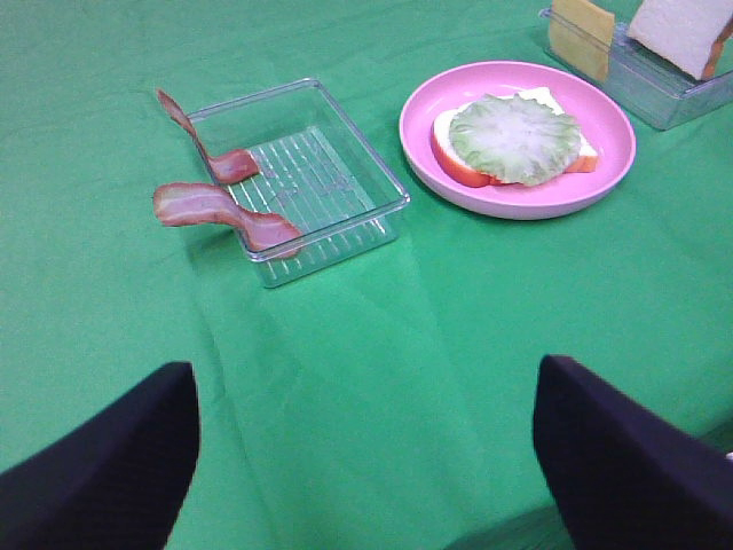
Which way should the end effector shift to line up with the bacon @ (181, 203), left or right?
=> left
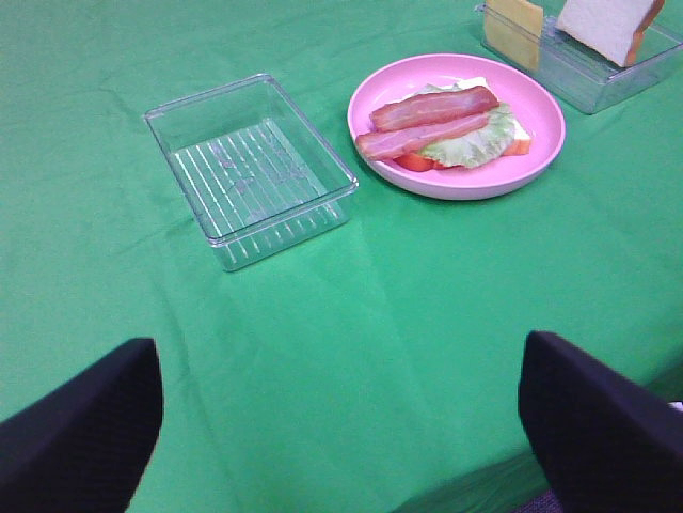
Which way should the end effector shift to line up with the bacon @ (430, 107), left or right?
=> right
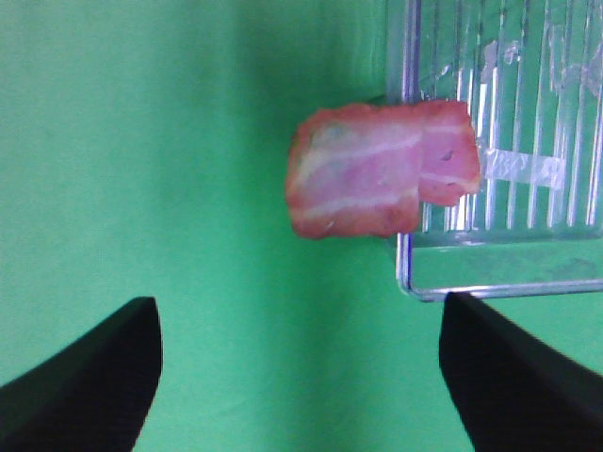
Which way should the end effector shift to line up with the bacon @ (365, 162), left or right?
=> right
